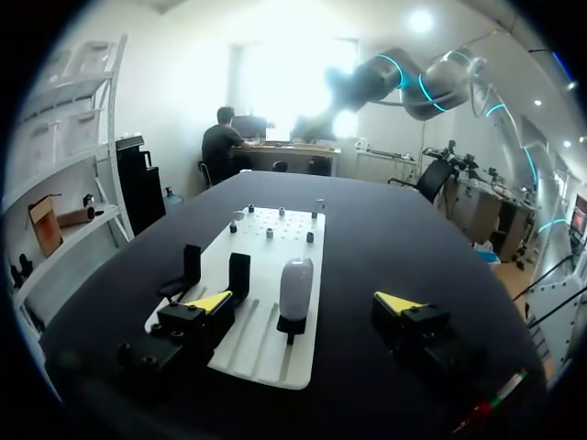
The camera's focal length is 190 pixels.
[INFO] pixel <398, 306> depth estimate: 3.2 inches
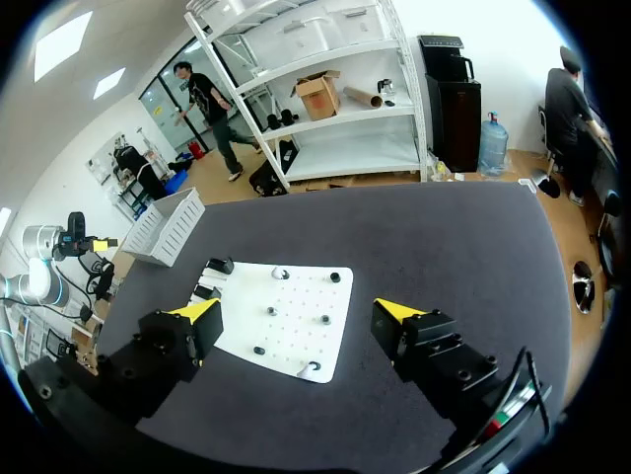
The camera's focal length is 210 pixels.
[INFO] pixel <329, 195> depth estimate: 16.3 inches
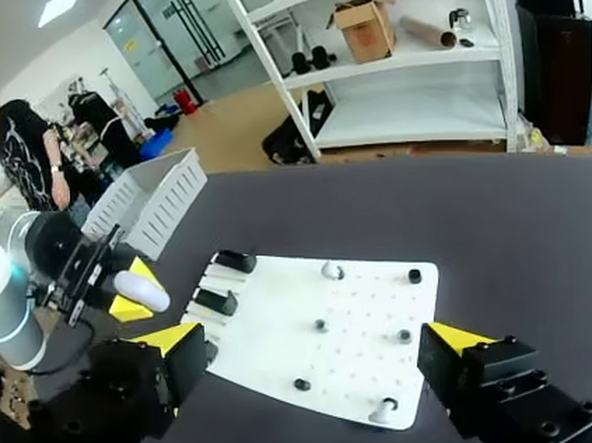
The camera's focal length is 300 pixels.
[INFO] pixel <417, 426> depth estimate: 7.1 inches
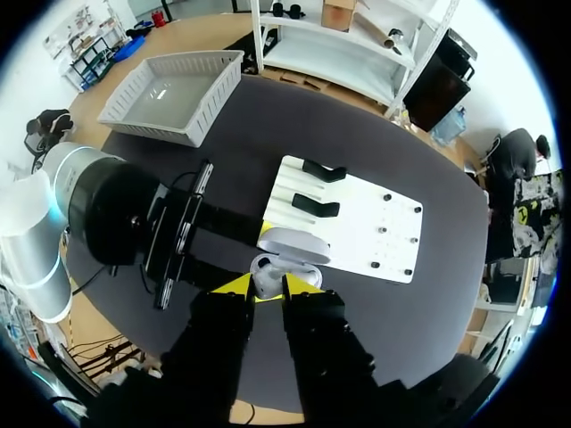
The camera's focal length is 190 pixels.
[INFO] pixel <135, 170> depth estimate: 3.6 inches
